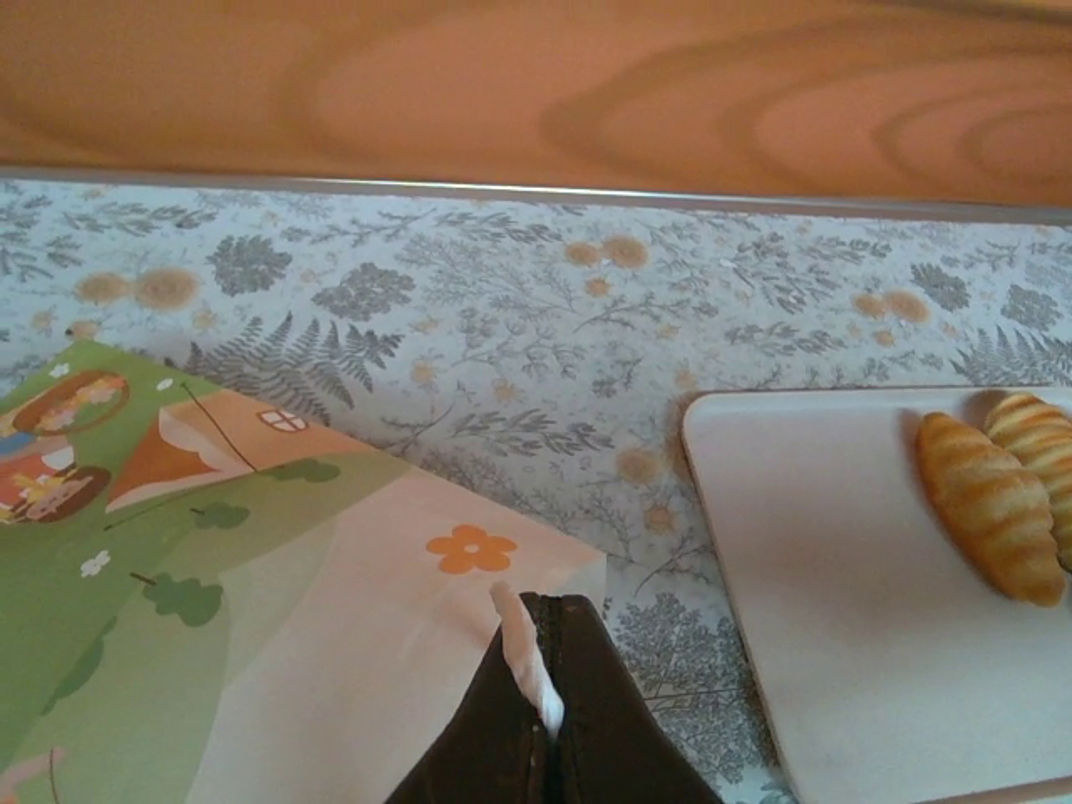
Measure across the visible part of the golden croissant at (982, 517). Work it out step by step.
True span ≈ 6.6 cm
Edge pixels: (955, 543), (1031, 473)
Span in pixels = √((1031 - 955)² + (543 - 473)²) = 103 px
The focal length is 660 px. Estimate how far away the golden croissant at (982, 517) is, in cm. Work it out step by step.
Depth = focal length · true span / span in pixels = 660 · 6.6 / 103 = 42.3 cm
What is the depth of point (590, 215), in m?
0.581
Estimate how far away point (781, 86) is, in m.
0.579
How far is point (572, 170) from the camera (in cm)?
61.2
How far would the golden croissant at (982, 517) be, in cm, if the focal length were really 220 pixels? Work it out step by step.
Depth = focal length · true span / span in pixels = 220 · 6.6 / 103 = 14.1 cm
